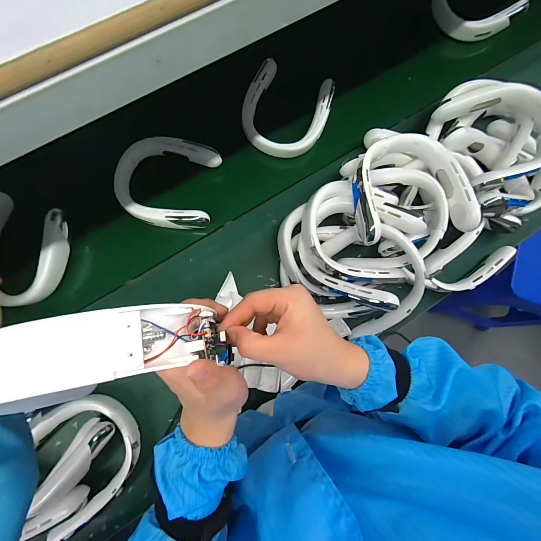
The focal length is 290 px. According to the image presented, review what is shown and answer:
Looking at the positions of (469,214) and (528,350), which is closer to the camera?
(469,214)

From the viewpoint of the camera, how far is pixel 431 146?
54.2 centimetres

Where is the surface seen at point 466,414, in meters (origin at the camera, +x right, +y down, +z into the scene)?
(0.186, 0.137, 0.274)

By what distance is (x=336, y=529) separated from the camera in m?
0.211

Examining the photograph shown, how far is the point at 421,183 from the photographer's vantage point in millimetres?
538

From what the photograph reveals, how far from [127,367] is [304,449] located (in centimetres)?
21.0

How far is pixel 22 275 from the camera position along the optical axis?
2.088ft

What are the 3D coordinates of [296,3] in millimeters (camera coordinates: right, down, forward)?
(22, -226, 244)

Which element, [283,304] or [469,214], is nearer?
[283,304]

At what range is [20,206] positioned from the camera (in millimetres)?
613

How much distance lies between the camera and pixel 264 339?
233 mm

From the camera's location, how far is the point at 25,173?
611 millimetres

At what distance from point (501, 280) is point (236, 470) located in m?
1.359

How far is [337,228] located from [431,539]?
1.559ft

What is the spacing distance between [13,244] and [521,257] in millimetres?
2251

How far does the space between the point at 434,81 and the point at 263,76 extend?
51.1 centimetres

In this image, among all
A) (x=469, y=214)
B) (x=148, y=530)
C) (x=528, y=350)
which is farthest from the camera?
(x=528, y=350)

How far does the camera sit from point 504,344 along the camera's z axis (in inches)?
58.21

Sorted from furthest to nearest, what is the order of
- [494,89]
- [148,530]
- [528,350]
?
1. [528,350]
2. [494,89]
3. [148,530]

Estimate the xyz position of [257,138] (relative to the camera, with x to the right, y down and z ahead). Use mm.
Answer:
(-28, -292, 639)

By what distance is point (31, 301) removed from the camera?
0.552 metres

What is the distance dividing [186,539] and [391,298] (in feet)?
1.358

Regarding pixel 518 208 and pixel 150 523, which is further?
pixel 518 208
